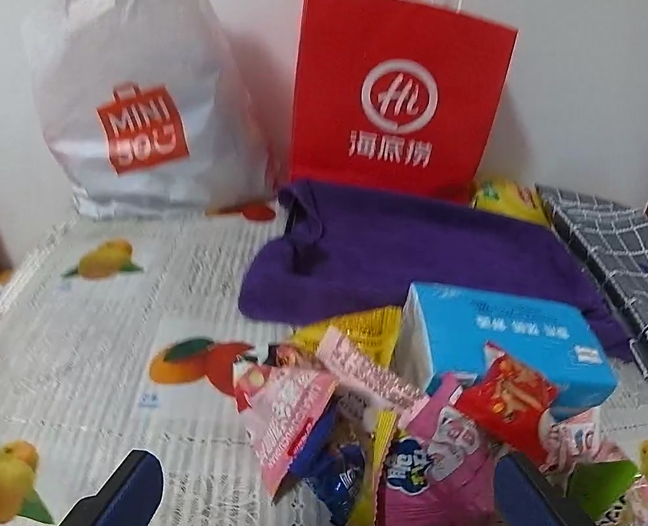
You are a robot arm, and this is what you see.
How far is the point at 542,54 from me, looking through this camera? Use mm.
It's about 479 mm away.
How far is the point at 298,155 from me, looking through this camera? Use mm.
It's about 464 mm away.
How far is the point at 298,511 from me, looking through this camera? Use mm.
It's about 189 mm away.
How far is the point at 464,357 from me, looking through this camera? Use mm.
It's about 228 mm away.
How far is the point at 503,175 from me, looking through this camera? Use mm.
It's about 592 mm away.
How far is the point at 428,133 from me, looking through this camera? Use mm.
It's about 442 mm away.
